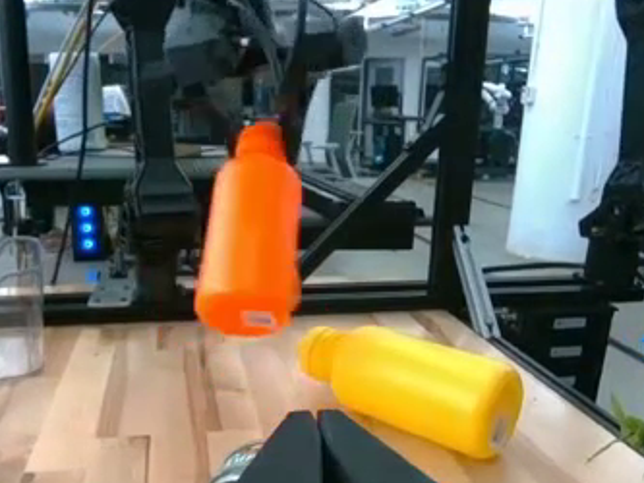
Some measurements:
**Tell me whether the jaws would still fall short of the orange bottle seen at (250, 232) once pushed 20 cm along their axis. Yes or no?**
yes

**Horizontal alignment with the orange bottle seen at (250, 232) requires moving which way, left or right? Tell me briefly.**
For alignment with the orange bottle seen at (250, 232), the direction of travel is left.

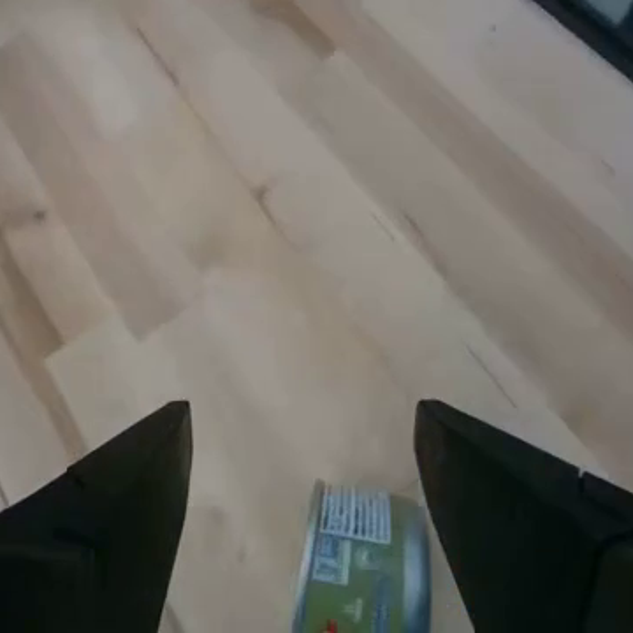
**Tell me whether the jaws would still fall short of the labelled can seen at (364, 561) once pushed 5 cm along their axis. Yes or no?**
yes

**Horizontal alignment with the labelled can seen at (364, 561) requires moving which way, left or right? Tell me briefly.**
For alignment with the labelled can seen at (364, 561), the direction of travel is right.

